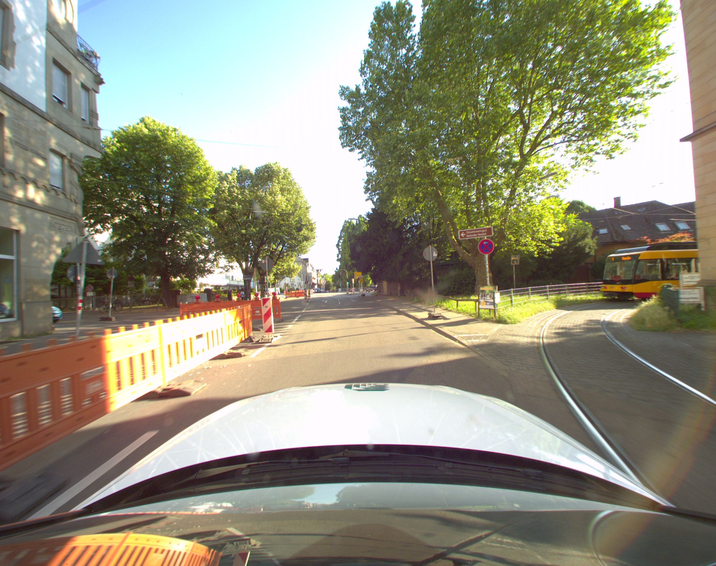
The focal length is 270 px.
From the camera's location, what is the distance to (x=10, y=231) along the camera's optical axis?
9.41 m

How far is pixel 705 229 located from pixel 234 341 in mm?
15343

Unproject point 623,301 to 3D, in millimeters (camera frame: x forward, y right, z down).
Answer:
(15293, 14889, 1139)

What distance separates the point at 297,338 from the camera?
25.9 feet

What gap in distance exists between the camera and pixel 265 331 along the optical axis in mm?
9766

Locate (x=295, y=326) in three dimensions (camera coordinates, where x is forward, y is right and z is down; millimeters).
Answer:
(10639, -2670, 1754)

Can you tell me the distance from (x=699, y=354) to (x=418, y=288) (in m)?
24.9

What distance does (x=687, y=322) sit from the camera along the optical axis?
6953mm

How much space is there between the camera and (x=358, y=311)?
15503mm

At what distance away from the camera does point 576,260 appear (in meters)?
23.8

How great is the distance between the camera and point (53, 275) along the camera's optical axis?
10.7 metres

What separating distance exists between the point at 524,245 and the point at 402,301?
38.2 feet

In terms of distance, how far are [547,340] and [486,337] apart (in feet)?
4.58

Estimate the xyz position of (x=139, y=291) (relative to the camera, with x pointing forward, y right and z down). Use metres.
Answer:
(33.16, -27.70, 1.18)

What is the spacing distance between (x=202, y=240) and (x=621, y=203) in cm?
4347

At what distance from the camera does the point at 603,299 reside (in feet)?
55.4

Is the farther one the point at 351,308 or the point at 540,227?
the point at 540,227

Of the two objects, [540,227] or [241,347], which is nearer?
[241,347]

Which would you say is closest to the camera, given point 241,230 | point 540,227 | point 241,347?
point 241,347

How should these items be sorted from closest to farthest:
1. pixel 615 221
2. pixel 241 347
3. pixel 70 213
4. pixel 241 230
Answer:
pixel 241 347 < pixel 70 213 < pixel 241 230 < pixel 615 221

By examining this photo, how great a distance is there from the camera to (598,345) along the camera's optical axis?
19.1ft

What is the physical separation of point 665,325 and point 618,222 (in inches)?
1156

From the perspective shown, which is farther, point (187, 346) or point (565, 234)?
point (565, 234)
